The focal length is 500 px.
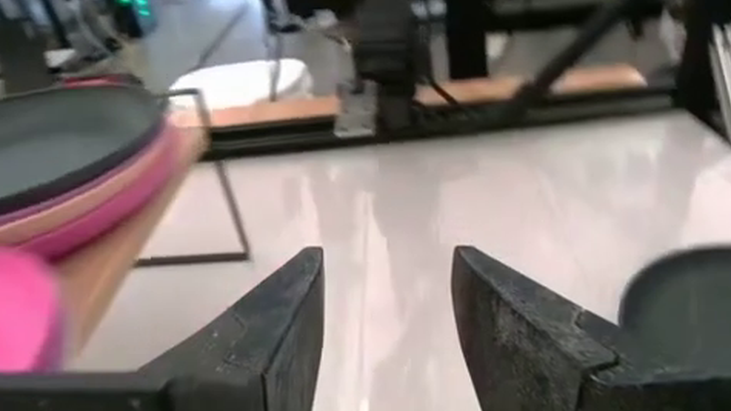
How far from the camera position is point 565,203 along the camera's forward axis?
1.638 ft

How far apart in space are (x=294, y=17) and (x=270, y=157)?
1.378ft

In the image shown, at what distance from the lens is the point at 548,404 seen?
0.07m

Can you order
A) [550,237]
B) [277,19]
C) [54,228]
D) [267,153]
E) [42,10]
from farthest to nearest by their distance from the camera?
1. [42,10]
2. [277,19]
3. [267,153]
4. [550,237]
5. [54,228]

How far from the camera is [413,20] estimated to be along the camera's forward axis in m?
0.57

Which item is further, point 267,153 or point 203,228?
point 267,153

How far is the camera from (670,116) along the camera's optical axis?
1.991 feet

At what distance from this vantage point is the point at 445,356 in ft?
1.24

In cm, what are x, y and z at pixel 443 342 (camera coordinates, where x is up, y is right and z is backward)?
(-10.5, 6.0, -38.8)

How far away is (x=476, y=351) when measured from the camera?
96mm

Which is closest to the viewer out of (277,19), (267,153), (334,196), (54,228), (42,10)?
(54,228)

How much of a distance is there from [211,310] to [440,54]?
2.062 feet

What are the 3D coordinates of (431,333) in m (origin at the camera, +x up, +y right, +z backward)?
(-0.100, 0.051, -0.396)

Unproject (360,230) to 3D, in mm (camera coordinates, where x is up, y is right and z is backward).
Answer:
(-24, -5, -505)

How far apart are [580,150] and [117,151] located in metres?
0.49

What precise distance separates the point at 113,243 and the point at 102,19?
4099 millimetres

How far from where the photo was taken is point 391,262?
1.519 ft

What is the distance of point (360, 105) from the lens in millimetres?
699

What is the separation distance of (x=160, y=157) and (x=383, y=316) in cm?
21.5

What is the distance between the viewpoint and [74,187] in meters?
0.26

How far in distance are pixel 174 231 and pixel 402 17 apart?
1.157 ft

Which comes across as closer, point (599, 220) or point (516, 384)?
point (516, 384)

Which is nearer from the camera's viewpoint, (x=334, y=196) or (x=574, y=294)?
(x=574, y=294)
